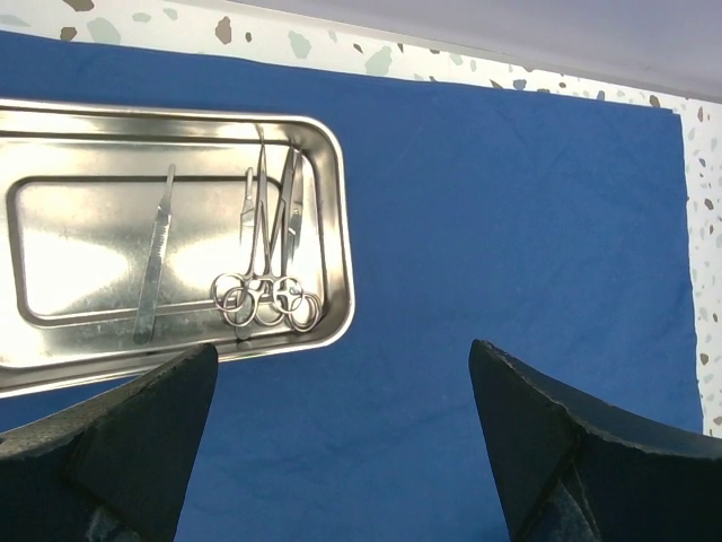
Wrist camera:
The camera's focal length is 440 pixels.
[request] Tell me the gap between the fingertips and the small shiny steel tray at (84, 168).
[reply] 24.5 cm
